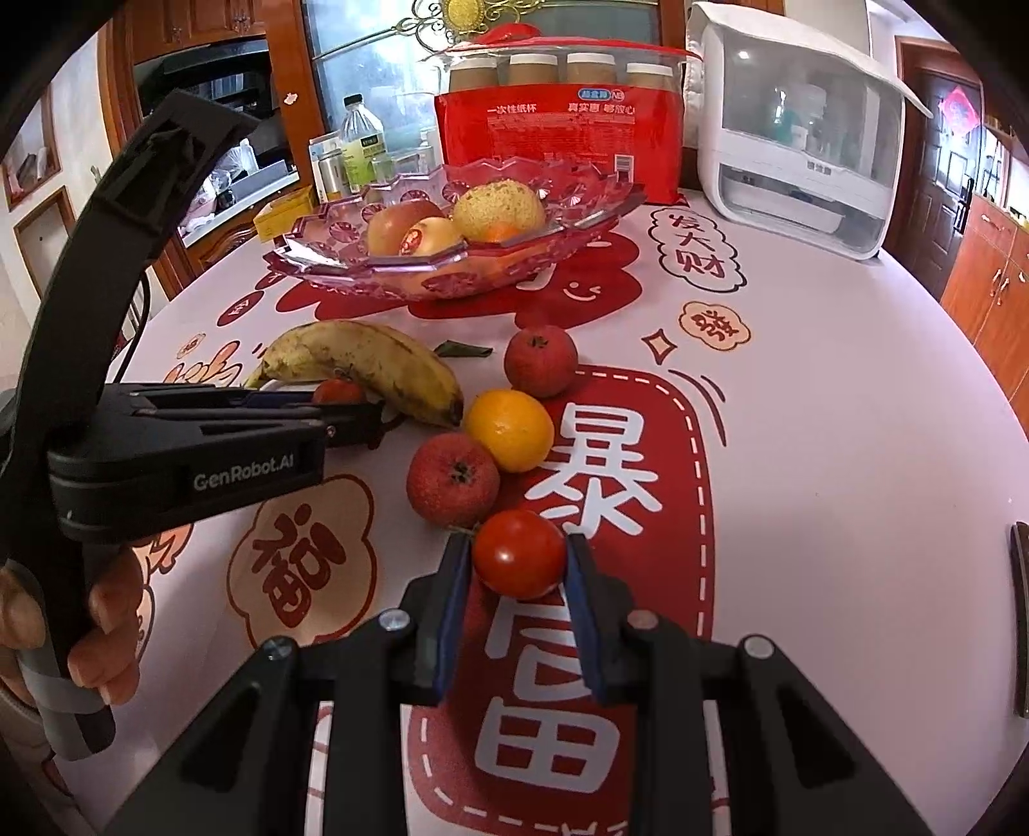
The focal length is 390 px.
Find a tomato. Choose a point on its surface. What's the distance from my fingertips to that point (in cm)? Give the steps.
Where the fingertips would meet: at (519, 550), depth ≈ 12.9 cm
Tomato: at (519, 555), depth ≈ 10.6 cm
Ahead = object depth - fingertip depth = 10.6 - 12.9 = -2.3 cm
Right of the fingertips ≈ 0.0 cm
Down from the fingertips ≈ -0.5 cm
Straight-line distance = sqrt(ahead^2 + right^2 + down^2) = sqrt((-2.3)^2 + 0.0^2 + (-0.5)^2) = 2.4 cm
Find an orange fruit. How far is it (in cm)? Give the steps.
Pixel: (509, 422)
Opposite edges: (480, 393), (543, 460)
Size in the image = sqrt((543 - 480)^2 + (460 - 393)^2) = 92 px
Physical size ≈ 3.7 cm
Distance from the camera = focal length * physical size / size in the image = 390 * 3.7 / 92 = 15.7 cm
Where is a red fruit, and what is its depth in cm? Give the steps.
Pixel: (451, 477)
Opposite edges: (411, 460), (495, 502)
Size in the image = sqrt((495 - 411)^2 + (502 - 460)^2) = 94 px
Physical size ≈ 3.3 cm
Distance from the camera = focal length * physical size / size in the image = 390 * 3.3 / 94 = 13.7 cm
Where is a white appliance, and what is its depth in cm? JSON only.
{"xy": [791, 161], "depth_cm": 25.8}
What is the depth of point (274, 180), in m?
1.21
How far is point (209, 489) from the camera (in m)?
0.07
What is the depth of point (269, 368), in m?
0.20
